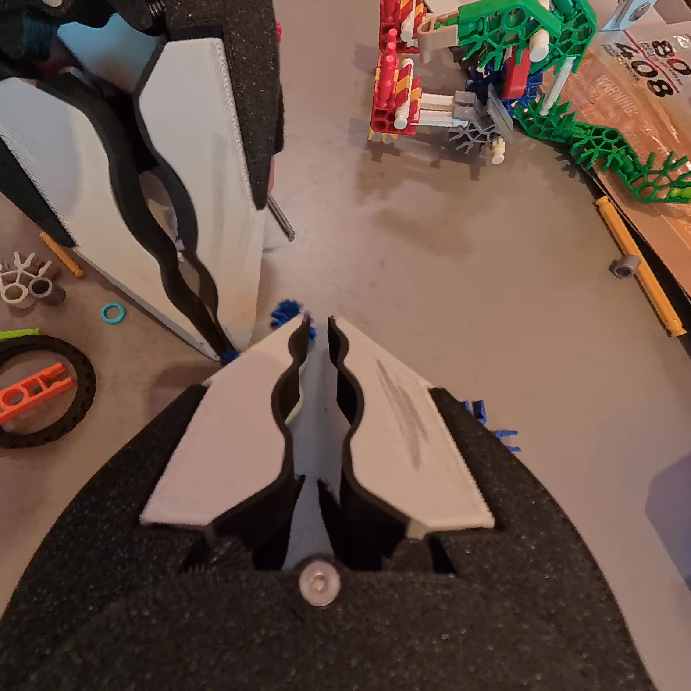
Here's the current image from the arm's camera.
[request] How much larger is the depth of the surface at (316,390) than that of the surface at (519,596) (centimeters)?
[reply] approximately 10.4 cm
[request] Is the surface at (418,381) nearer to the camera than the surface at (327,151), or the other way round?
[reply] the surface at (418,381)
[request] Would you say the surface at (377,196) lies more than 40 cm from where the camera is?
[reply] nope
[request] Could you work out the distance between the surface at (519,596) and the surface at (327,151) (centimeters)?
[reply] approximately 20.5 cm
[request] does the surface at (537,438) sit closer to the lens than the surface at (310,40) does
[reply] yep
